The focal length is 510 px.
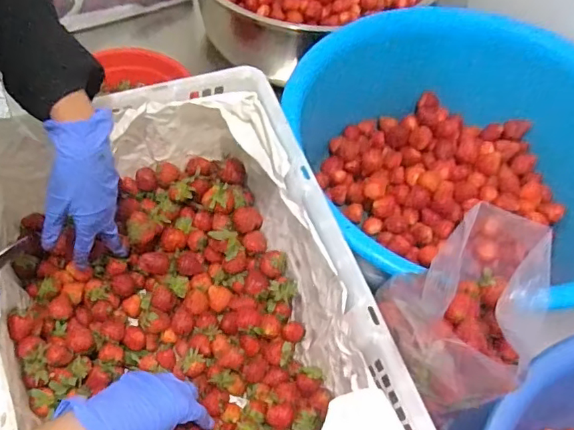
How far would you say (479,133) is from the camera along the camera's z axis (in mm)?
781

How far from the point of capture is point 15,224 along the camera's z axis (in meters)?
0.58

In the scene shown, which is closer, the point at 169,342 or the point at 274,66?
the point at 169,342

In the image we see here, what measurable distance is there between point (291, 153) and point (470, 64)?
0.35 metres

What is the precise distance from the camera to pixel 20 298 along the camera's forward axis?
50.7cm

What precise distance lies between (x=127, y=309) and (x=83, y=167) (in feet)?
0.63

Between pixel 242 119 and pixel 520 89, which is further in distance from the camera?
pixel 520 89

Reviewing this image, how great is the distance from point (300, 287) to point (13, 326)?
1.000ft

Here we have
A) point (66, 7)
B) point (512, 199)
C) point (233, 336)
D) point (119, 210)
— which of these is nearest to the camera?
point (233, 336)

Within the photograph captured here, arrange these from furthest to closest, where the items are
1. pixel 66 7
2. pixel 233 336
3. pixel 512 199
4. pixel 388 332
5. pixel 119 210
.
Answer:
pixel 66 7 > pixel 512 199 > pixel 119 210 > pixel 233 336 > pixel 388 332

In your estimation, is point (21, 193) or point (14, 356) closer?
point (14, 356)

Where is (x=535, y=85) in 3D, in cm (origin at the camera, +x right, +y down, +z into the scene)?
(29.0, -14.7, 74.8)

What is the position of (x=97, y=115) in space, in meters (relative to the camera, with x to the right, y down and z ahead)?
(-0.164, -0.085, 0.441)

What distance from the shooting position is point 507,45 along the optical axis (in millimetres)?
750

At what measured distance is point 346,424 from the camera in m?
0.43

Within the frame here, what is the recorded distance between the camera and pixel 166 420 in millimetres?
402

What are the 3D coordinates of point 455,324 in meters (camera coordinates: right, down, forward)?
(0.132, 0.093, 0.447)

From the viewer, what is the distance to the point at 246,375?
1.757 ft

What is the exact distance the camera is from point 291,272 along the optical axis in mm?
582

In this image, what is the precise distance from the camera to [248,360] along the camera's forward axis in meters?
0.54

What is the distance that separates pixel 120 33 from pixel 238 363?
2.145ft

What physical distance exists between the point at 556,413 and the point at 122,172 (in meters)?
0.55

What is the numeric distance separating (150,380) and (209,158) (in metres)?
0.33
